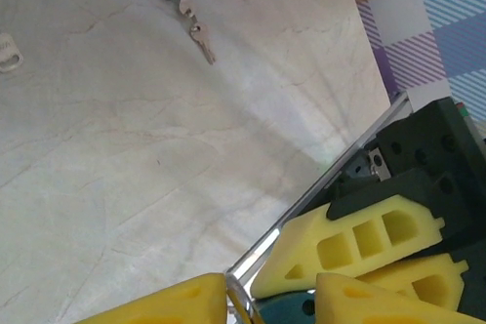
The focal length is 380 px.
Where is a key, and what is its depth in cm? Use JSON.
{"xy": [198, 32], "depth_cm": 36.3}
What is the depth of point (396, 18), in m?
0.665
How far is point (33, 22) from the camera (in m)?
0.261
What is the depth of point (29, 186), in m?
0.246
